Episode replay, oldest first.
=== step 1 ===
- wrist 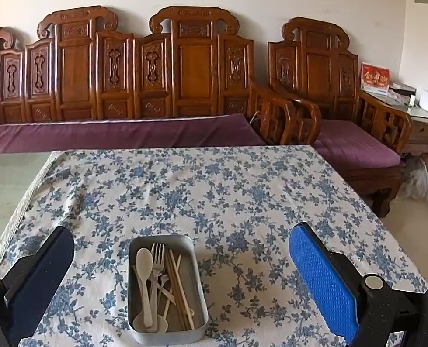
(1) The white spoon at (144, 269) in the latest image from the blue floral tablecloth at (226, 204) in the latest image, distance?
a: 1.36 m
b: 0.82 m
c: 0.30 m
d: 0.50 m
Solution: c: 0.30 m
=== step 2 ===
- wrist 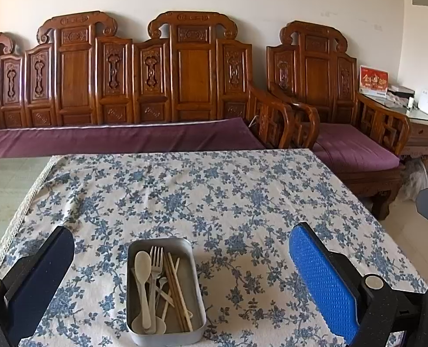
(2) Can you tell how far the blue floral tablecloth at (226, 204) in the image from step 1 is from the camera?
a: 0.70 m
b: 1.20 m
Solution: a: 0.70 m
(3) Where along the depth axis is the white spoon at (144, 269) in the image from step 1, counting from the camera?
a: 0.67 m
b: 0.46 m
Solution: b: 0.46 m
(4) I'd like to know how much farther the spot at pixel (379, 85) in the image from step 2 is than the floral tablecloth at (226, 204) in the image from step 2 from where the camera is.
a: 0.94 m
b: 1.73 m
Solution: a: 0.94 m
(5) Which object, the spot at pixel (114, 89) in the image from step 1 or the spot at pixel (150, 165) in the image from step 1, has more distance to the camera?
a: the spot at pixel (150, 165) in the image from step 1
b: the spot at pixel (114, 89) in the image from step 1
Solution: b: the spot at pixel (114, 89) in the image from step 1
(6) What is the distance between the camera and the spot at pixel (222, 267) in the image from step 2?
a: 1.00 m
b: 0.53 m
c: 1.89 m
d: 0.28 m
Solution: b: 0.53 m
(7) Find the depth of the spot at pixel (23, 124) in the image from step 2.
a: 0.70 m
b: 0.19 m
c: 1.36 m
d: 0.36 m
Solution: c: 1.36 m
